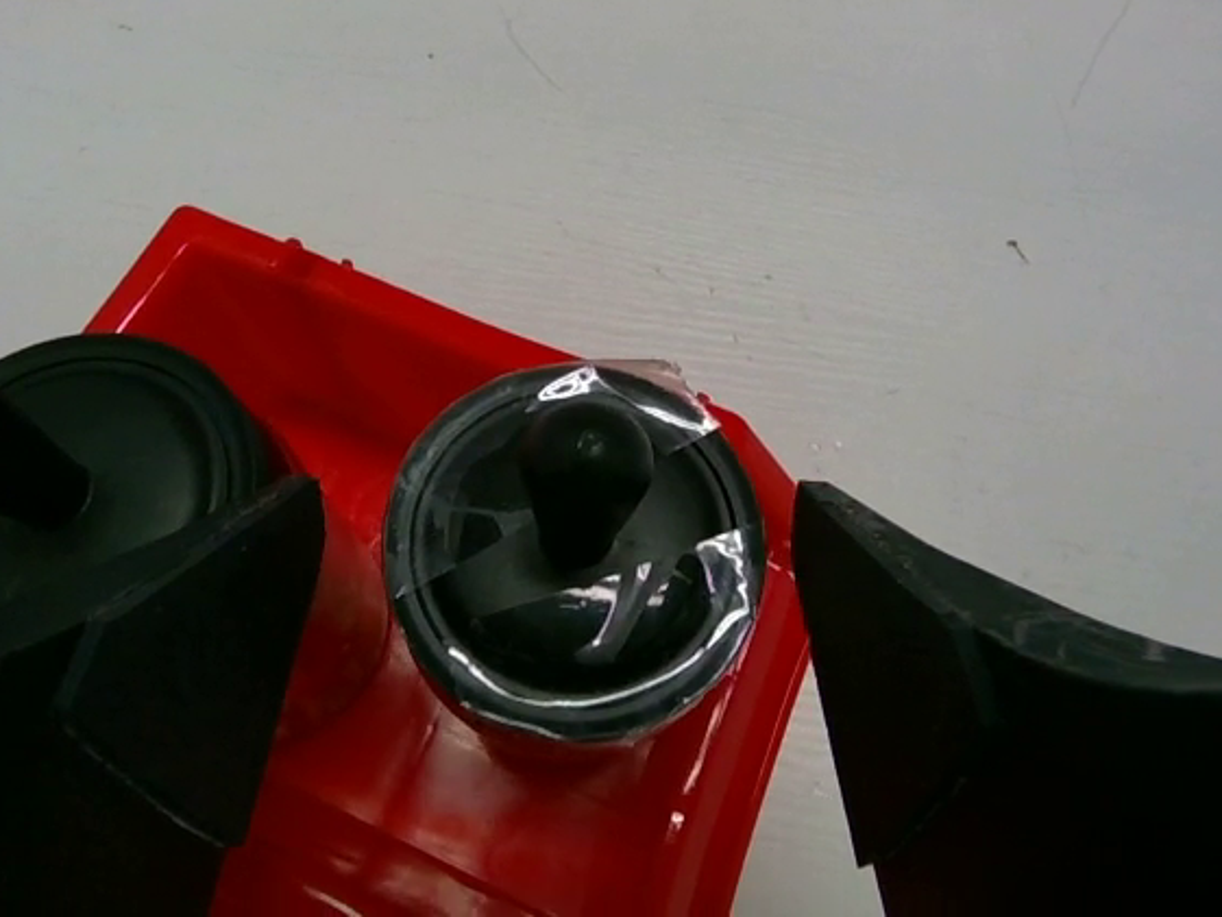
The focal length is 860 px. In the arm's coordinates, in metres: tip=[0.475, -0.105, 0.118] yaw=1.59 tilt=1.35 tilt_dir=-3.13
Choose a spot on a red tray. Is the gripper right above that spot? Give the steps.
Red tray: pixel (388, 813)
Going straight down, the gripper lands at: (538, 625)
Error right in the picture ≈ -0.036 m
Error up in the picture ≈ -0.048 m
Picture right, in the arm's axes = (cos(yaw), sin(yaw)) = (cos(1.59), sin(1.59)) = (-0.019, 1.000)
Picture up, in the arm's axes = (-sin(yaw), cos(yaw)) = (-1.000, -0.019)
Move = error right · picture right + error up · picture up = -0.036 · (-0.019, 1.000) + (-0.048) · (-1.000, -0.019) = (0.049, -0.035) m
Target = tip + move = (0.475, -0.105) + (0.049, -0.035) = (0.524, -0.140) m
Length of the move = √(0.049² + (-0.035)²) = 0.060 m
Lined up (within 0.02 m)? 0.060 ≥ 0.02, so no
